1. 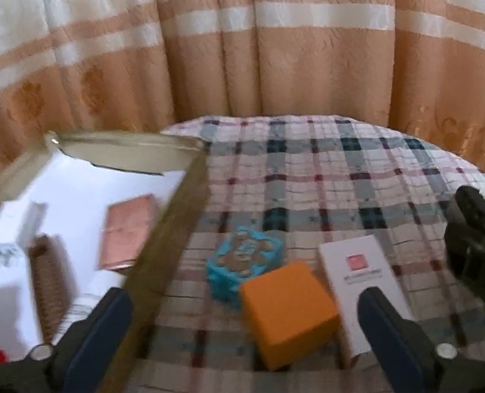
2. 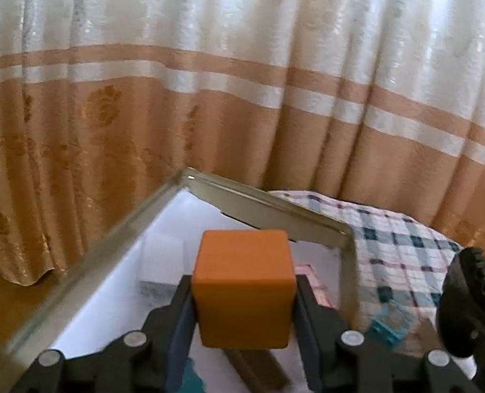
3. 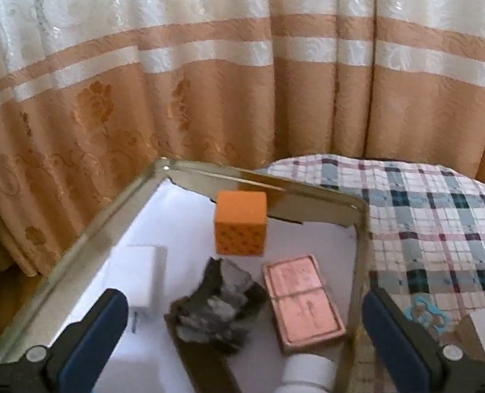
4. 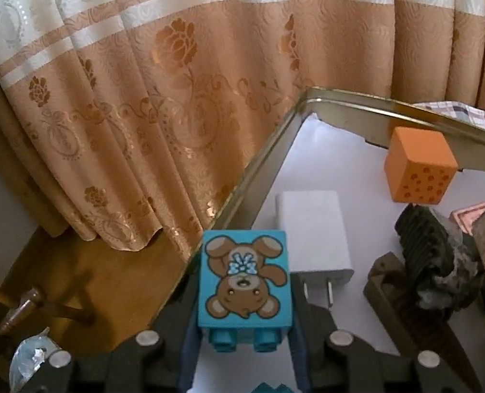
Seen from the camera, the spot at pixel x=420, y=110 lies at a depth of nineteen centimetres.
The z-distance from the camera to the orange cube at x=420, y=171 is sixteen centimetres.
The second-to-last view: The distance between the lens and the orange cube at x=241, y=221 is twenty-two centimetres.
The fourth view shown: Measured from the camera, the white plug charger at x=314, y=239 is fifteen centimetres away.
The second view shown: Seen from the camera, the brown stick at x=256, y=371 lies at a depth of seventeen centimetres.
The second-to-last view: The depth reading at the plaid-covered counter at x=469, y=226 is twenty-five centimetres.
